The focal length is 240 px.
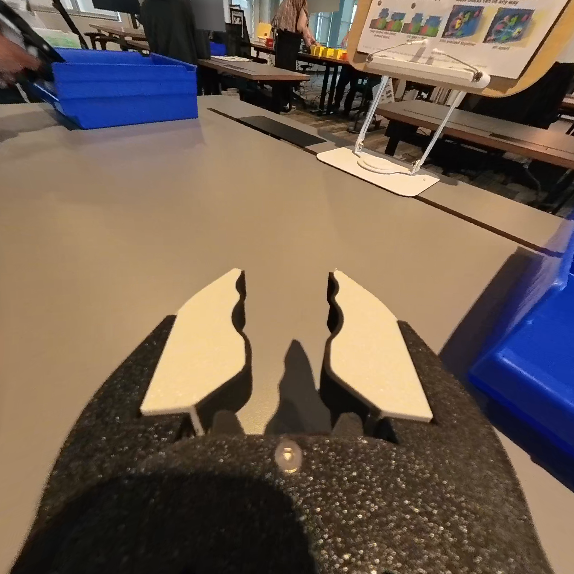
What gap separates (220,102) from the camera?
776 mm

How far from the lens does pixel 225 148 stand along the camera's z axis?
499 mm

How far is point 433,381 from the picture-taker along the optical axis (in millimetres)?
68

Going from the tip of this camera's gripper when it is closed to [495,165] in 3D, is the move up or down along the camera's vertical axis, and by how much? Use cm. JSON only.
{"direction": "up", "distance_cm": 68.5}

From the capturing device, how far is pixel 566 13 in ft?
1.026

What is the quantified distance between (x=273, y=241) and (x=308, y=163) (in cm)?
28.1

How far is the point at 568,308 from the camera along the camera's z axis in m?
0.267

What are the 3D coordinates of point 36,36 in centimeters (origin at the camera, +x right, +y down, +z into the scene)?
(-41.2, -41.2, 39.6)

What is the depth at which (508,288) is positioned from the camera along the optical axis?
282 mm

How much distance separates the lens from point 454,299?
0.856ft

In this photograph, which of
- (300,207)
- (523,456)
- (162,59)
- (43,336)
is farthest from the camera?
(162,59)

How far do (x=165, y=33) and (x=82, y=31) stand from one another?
4.255m

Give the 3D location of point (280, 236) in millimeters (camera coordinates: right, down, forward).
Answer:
(-8, -65, 308)

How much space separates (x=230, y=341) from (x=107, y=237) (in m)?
0.276

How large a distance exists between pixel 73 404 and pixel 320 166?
504 millimetres

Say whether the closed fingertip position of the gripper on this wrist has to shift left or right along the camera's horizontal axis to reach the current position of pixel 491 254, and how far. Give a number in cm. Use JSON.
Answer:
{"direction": "right", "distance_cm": 28.0}

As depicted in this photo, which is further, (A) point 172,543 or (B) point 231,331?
(B) point 231,331

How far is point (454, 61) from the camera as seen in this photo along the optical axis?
1.282ft

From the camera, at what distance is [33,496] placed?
125 mm

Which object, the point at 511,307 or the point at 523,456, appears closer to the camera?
the point at 523,456

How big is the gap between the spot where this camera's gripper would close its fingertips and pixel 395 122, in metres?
1.842

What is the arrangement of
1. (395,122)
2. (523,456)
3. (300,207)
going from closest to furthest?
1. (523,456)
2. (300,207)
3. (395,122)

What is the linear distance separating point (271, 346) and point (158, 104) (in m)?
0.649

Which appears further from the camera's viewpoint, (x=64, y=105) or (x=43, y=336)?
(x=64, y=105)

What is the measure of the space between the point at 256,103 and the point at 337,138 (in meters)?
2.597

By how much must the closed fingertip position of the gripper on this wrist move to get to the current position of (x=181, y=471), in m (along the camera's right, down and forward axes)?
(-0.020, 0.046, -0.097)

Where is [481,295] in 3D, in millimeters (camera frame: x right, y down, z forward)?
(217, 9, 269)
